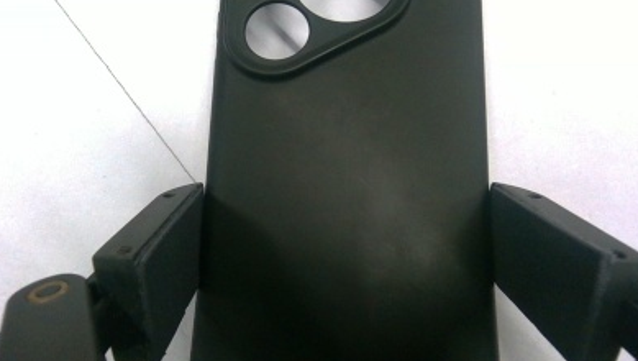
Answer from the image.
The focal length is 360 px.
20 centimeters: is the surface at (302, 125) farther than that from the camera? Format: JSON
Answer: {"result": false}
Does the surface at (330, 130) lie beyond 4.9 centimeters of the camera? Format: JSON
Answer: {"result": true}
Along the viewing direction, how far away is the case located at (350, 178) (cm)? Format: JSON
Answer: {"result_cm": 8}
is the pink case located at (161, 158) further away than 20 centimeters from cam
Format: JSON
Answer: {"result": null}
